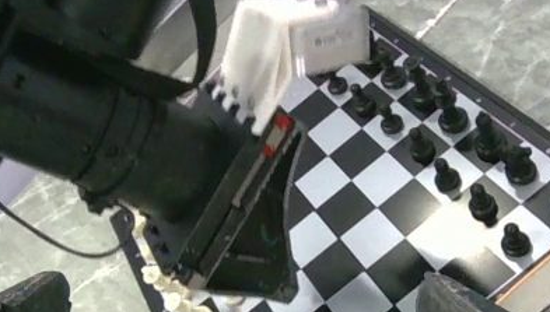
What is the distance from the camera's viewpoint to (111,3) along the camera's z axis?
0.231 meters

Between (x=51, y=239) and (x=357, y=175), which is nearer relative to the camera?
(x=357, y=175)

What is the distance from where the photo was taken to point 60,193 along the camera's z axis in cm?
60.2

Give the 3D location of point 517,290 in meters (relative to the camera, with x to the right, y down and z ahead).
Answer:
(0.123, 0.069, 0.306)

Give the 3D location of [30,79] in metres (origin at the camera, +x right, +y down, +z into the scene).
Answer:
(-0.094, -0.029, 0.233)

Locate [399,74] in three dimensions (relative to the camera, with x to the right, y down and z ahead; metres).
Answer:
(0.090, -0.058, 0.450)

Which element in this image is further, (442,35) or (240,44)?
(442,35)

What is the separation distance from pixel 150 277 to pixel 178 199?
14.2 centimetres

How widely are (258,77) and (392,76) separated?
0.640 feet

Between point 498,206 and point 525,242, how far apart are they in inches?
1.25

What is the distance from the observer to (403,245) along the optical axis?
377mm

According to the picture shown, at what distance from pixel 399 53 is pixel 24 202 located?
406mm

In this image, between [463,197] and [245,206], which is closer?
[245,206]

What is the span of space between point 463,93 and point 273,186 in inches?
7.06

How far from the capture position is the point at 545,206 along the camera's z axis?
1.153 ft

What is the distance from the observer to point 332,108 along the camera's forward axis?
471 millimetres

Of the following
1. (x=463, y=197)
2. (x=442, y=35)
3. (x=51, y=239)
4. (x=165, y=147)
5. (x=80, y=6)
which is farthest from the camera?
(x=51, y=239)

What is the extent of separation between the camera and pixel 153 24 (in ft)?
0.809

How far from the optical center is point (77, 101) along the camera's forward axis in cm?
24.5

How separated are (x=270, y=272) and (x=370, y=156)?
0.422 feet

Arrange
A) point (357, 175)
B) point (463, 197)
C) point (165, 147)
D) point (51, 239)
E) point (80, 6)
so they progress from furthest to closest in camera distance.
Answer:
point (51, 239), point (357, 175), point (463, 197), point (165, 147), point (80, 6)

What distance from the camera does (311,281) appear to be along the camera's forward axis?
392 mm

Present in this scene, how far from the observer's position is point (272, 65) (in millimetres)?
279
